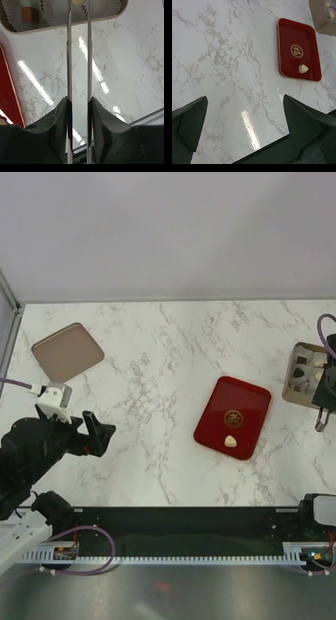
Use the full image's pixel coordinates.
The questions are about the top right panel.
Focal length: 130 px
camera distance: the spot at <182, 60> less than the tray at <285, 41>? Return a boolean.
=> true
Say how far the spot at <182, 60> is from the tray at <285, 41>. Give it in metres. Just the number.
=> 0.357
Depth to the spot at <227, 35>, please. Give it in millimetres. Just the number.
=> 427
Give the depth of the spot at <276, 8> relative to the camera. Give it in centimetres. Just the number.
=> 54.2
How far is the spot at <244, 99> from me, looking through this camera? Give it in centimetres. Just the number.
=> 38.5
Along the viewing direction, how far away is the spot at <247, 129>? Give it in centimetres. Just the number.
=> 36.4
